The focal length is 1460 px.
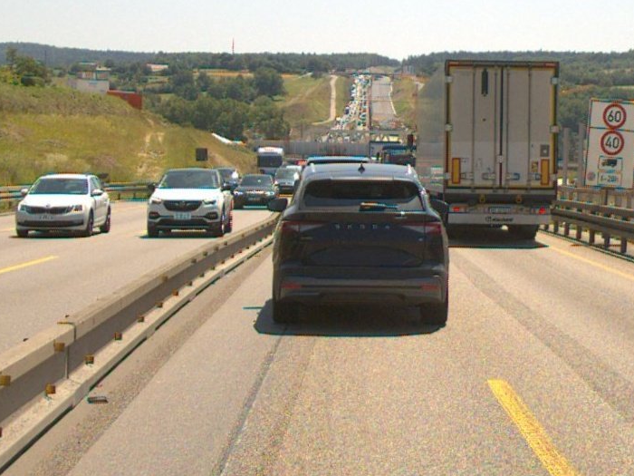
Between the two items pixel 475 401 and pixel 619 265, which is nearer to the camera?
pixel 475 401

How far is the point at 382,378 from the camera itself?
11191 mm

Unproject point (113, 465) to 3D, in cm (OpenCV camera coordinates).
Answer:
(-106, 113, 777)

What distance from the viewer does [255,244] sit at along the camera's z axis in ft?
90.4

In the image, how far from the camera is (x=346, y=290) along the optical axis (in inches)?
547

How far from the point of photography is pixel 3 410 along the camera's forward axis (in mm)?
7797

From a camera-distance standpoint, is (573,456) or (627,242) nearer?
(573,456)

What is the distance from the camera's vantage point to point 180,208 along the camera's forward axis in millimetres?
35982

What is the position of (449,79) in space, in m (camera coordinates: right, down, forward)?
(2.97, -3.39, 32.63)

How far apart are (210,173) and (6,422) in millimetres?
29930

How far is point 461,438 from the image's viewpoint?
8.57 meters

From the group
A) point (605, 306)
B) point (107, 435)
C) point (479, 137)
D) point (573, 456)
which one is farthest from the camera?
point (479, 137)

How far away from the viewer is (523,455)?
26.6ft

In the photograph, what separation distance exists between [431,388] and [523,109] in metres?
22.8

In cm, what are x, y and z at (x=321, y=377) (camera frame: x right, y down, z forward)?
(4, 100, 1113)

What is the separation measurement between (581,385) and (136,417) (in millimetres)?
3435

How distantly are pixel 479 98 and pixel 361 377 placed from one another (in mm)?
22360

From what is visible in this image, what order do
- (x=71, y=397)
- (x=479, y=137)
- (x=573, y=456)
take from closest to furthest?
(x=573, y=456) → (x=71, y=397) → (x=479, y=137)

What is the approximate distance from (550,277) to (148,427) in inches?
550

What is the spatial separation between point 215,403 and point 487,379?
2.29 metres

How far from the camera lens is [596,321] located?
614 inches

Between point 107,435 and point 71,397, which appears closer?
point 107,435

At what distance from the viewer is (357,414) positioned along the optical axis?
950 centimetres
